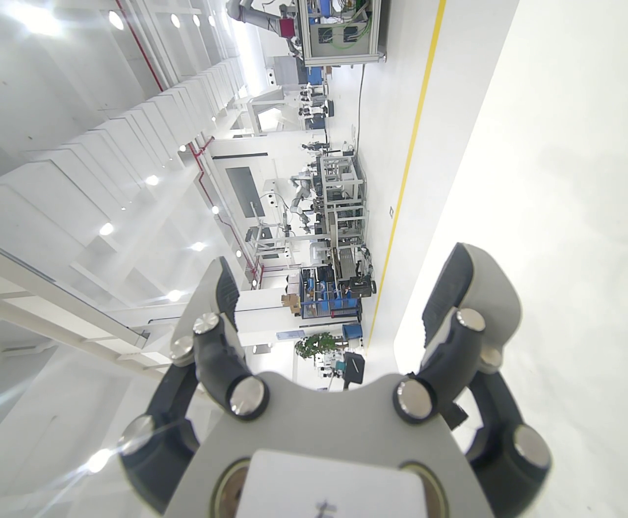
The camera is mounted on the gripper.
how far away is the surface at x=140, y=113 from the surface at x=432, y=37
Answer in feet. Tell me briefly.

11.5 ft or so.

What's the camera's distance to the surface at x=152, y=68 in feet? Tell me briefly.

Close to 11.4 ft.

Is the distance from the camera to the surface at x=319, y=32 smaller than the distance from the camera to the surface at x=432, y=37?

No.

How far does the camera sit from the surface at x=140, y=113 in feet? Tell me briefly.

Estimated at 9.4 ft.

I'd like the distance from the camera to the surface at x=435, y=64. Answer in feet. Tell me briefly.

5.2 ft, roughly.

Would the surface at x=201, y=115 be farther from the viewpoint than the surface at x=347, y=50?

Yes.

